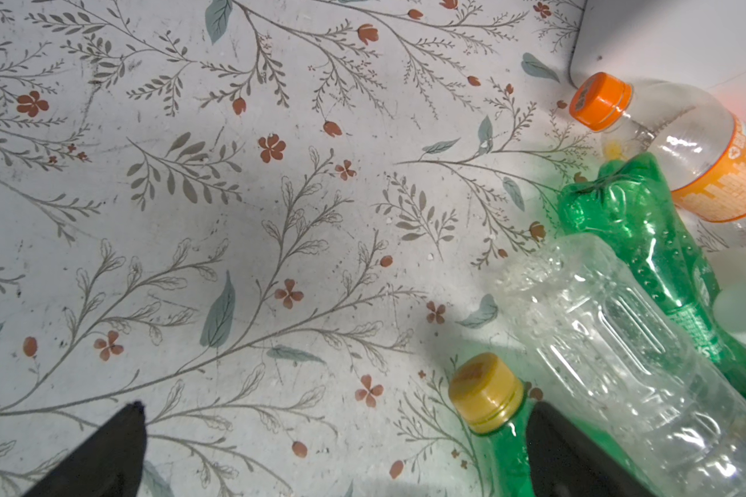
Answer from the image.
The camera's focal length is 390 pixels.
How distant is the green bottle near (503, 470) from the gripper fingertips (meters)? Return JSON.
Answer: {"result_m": 0.122}
